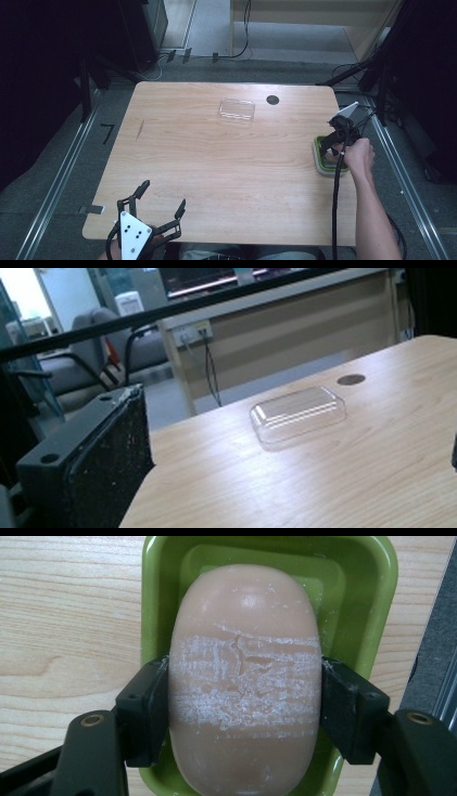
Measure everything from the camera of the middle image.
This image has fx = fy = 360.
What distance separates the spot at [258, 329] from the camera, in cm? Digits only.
144.2

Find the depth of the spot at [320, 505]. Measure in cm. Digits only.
36.1

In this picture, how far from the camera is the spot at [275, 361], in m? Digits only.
1.512

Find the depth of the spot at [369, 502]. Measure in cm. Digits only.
34.2

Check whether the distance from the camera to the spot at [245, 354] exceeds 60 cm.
Yes

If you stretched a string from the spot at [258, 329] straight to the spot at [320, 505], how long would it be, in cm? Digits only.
114.7

